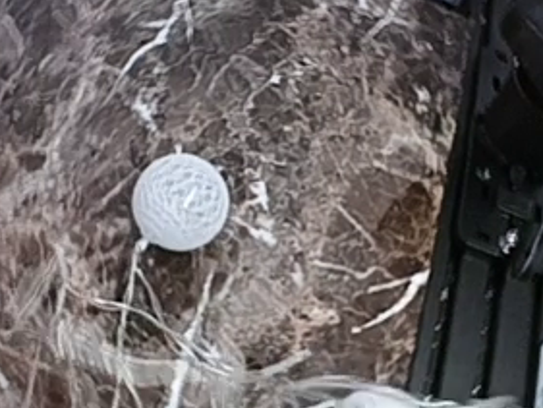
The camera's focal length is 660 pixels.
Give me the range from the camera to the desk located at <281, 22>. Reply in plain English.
Roughly 18.9 inches from the viewpoint.
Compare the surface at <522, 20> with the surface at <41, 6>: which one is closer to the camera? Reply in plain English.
Pretty sure it's the surface at <522, 20>.
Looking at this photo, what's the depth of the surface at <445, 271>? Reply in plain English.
The depth is 15.3 inches.
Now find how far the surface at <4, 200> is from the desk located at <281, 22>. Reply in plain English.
About 9.5 inches.
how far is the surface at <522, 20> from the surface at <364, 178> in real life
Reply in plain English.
~5.4 inches
